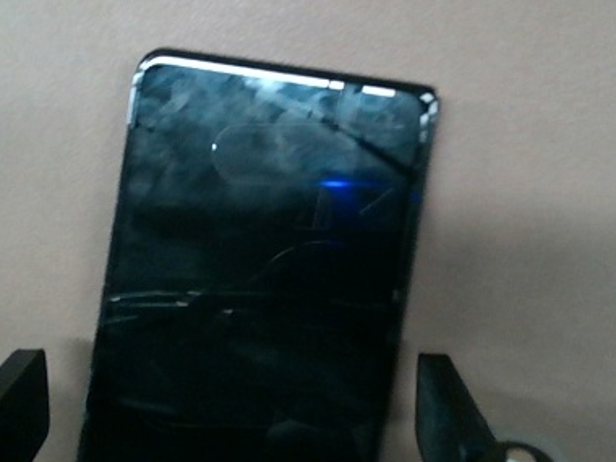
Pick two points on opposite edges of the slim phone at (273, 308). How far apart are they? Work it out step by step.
Real size ~ 7.5 cm
Edges: (104, 284), (403, 328)
Apparent size = sqrt((403 - 104)**2 + (328 - 284)**2) = 302 px
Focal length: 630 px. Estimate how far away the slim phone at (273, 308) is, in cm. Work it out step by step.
Distance from the camera = focal length * real size / apparent size = 630 * 7.5 / 302 = 15.6 cm
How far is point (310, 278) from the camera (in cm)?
15.3
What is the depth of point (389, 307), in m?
0.151
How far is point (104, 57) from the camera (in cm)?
16.3
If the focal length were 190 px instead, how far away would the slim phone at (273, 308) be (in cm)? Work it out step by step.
Distance from the camera = focal length * real size / apparent size = 190 * 7.5 / 302 = 4.7 cm
